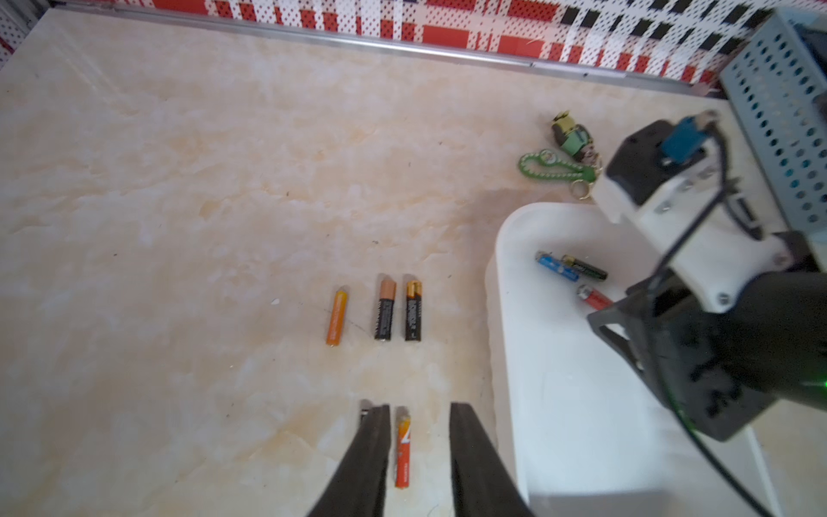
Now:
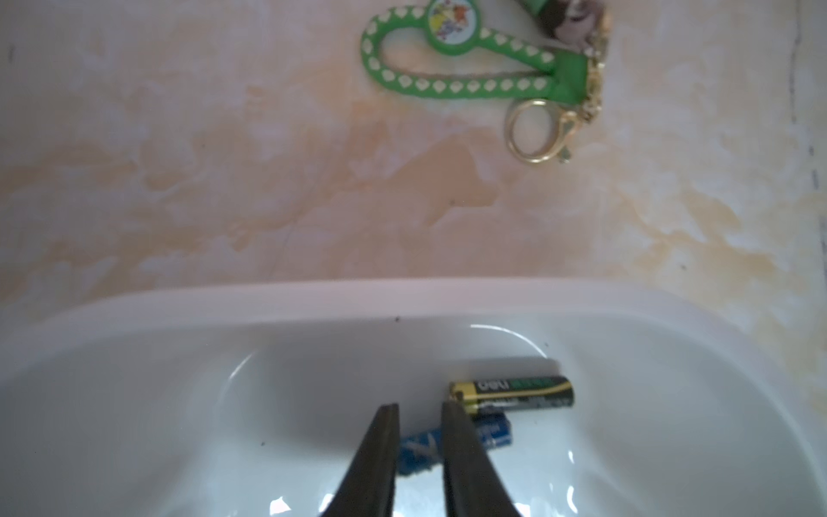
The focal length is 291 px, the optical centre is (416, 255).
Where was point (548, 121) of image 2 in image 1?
[584, 186]
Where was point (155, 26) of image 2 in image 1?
[452, 158]
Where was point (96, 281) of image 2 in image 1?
[442, 233]
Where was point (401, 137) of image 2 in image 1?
[535, 191]
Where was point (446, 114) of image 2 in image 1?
[549, 184]
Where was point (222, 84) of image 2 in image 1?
[475, 174]
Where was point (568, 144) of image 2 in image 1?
[592, 194]
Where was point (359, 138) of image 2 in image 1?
[522, 191]
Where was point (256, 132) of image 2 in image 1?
[488, 188]
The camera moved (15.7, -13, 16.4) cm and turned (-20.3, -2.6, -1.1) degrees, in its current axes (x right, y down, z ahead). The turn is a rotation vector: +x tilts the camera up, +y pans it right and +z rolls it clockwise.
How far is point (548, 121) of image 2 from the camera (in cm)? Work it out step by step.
Match in image 1: (584, 186)
Lens distortion: small, but non-square pixels can throw off triangulation
Depth: about 11.8 cm
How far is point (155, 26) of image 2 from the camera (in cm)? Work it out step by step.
Match in image 1: (452, 158)
Lens distortion: small, but non-square pixels can throw off triangulation
Depth: about 11.0 cm
